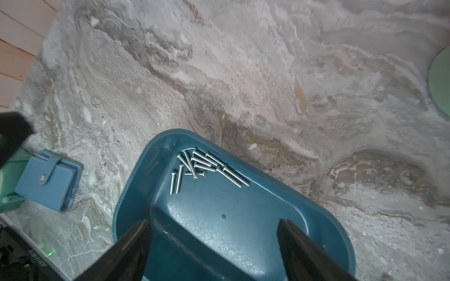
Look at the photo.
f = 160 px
does the gripper's pointing line pass within 5 cm of the tray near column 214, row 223 Answer: No.
After a 12 cm push forward along its pointing axis, is the end effector still shy of the tray? Answer: No.
